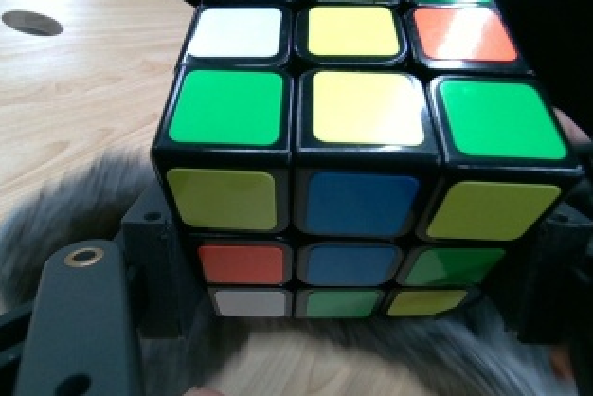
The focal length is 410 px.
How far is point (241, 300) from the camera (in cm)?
9.8
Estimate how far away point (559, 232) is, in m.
0.070
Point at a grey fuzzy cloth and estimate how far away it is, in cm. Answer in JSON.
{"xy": [427, 345], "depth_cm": 13.3}
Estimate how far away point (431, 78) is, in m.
0.073
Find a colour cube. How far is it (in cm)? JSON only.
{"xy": [366, 162], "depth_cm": 6.2}
